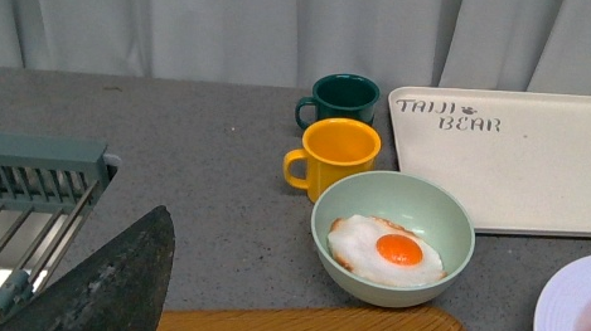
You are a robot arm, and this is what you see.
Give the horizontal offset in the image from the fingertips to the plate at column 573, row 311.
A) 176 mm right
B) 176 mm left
A)
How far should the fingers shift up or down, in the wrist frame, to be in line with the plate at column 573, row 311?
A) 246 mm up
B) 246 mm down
B)
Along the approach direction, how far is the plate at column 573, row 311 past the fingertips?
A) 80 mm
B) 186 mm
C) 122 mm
B)
